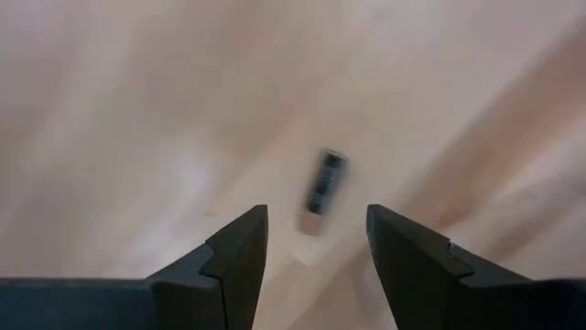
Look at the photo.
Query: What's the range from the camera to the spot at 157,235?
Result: 15.0 centimeters
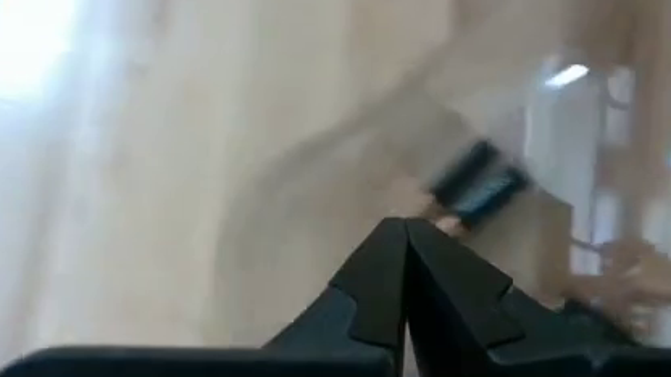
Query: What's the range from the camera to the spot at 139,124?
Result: 24.4 centimeters
